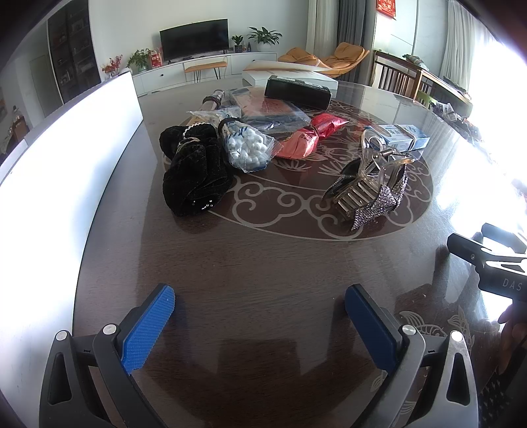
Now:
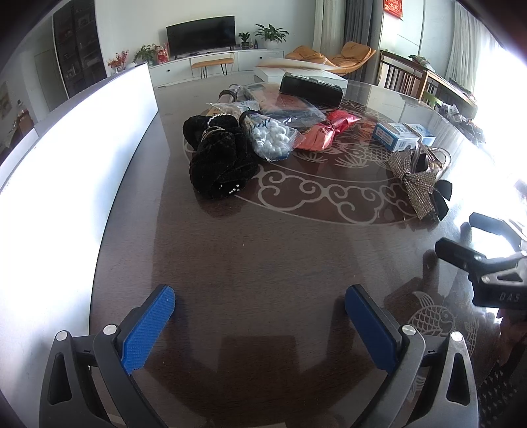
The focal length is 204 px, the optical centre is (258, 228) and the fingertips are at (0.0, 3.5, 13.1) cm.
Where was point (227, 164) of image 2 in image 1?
[196, 180]
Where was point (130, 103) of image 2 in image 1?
[111, 115]
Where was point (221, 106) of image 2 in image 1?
[201, 114]
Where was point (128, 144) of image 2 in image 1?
[109, 158]
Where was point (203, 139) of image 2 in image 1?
[177, 152]
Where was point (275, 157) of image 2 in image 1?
[252, 168]
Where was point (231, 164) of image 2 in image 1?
[201, 180]
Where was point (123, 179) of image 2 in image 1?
[103, 195]
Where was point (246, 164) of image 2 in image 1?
[219, 177]
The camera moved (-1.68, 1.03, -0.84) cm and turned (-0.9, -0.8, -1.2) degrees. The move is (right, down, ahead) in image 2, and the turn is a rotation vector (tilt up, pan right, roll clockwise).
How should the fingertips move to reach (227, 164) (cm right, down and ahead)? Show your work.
Match in image 1: (196, 180)
Lens distortion: small
With the camera's turn undone = (196, 180) rotated by (0.9, 0.8, 1.2) degrees = (200, 176)
Parallax in x = 200 - 227 = -27 px
Pixels from centre = 200 - 258 = -58 px
Depth = (focal length × move right - pixels from centre × move ahead) / parallax = (204 × (-1.68) - (-58) × (-0.84)) / (-27) = (-342.72 - 48.72) / (-27) = -391.44 / (-27) = 14.5 cm
Right of the camera ≈ -2.3 cm
Down from the camera ≈ -4.8 cm
From the fingertips = (right, down, depth) - fingertips = (-2.3, -4.8, 14.5) - (0.0, 3.5, 13.1) = (-2.3, -8.3, 1.4) cm
If I closed now, would that point be between the fingertips? no
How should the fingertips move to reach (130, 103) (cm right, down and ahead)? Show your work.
Match in image 1: (111, 115)
Lens distortion: too large to triangulate
Depth by eye ≈ 18.1 cm
Right of the camera ≈ -16.0 cm
Down from the camera ≈ -15.7 cm
From the fingertips = (right, down, depth) - fingertips = (-16.0, -15.7, 18.1) - (0.0, 3.5, 13.1) = (-16.0, -19.2, 5.0) cm
If I closed now, would that point be between the fingertips? no
